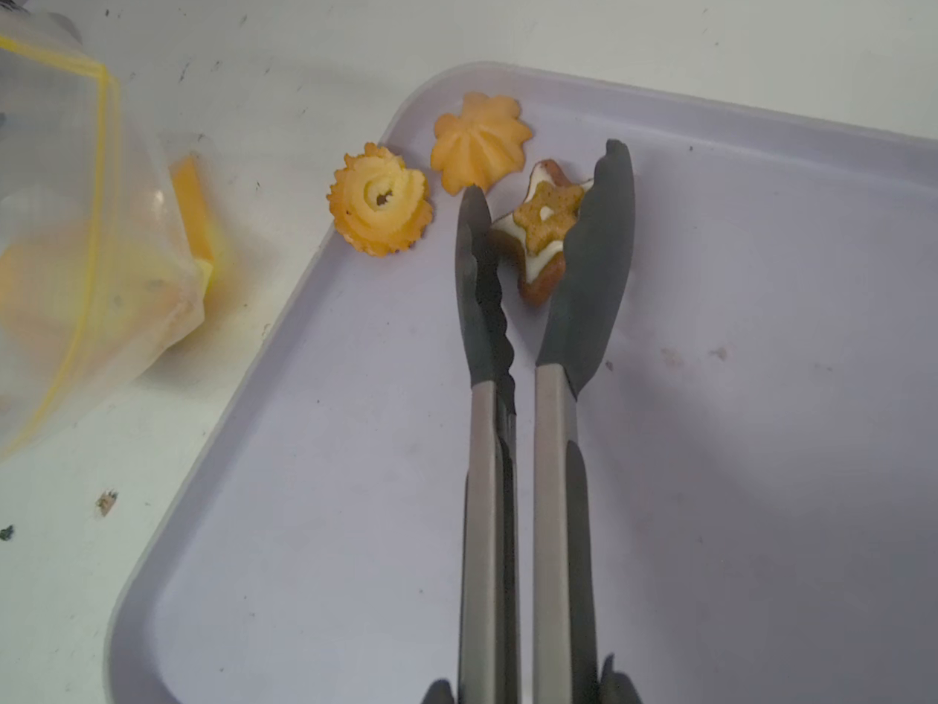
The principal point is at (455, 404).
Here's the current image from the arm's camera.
### quick one: x, y, z of the round orange-yellow cookie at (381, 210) from the camera in centimetres? axes x right, y up, z forward.
(-4.2, 8.0, 20.7)

